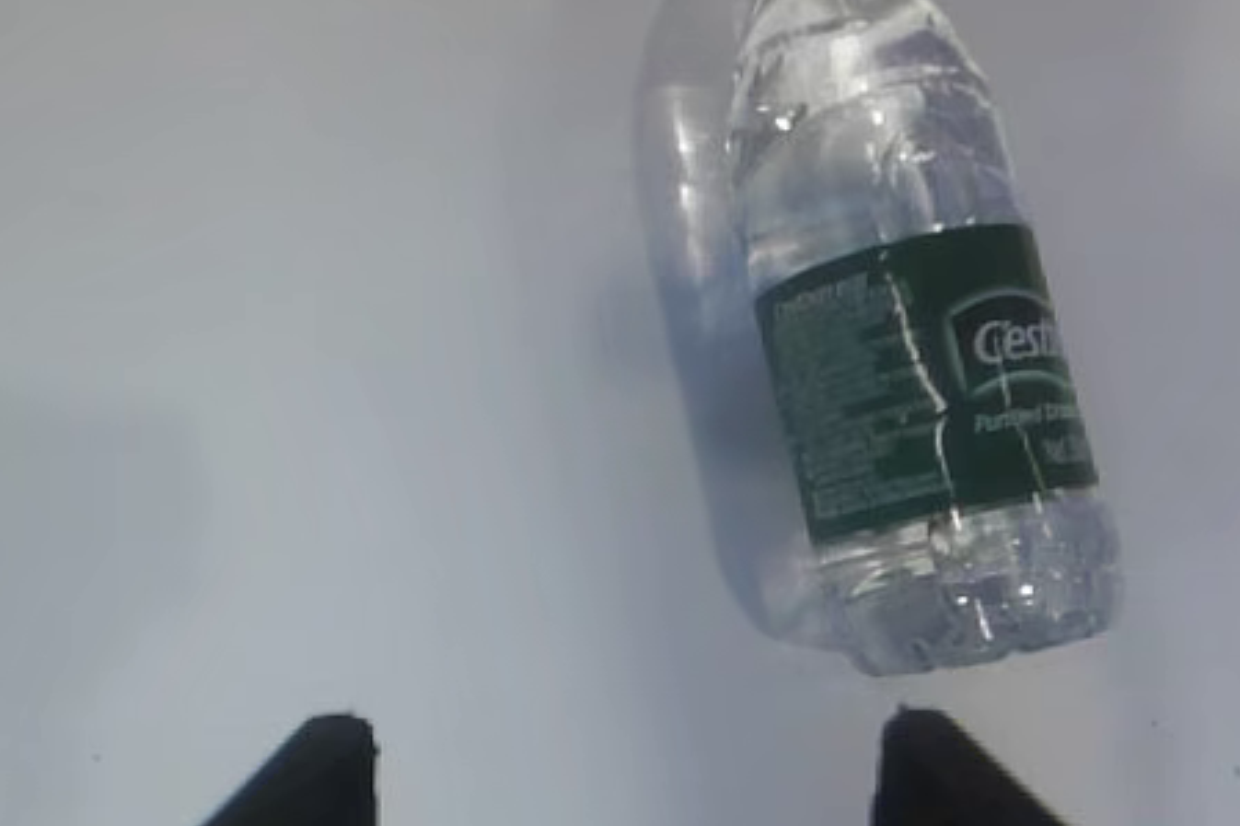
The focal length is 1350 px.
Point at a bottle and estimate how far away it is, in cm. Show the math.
Location: (926, 401)
Endpoints: (748, 287), (1020, 211)
Size in pixels = sqrt((1020 - 748)**2 + (287 - 211)**2) = 282 px
Real size ~ 5.6 cm
Distance = focal length * real size / size in pixels = 1350 * 5.6 / 282 = 26.8 cm
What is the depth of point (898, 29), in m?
0.277
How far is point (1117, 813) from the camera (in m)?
0.310
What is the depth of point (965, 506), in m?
0.258
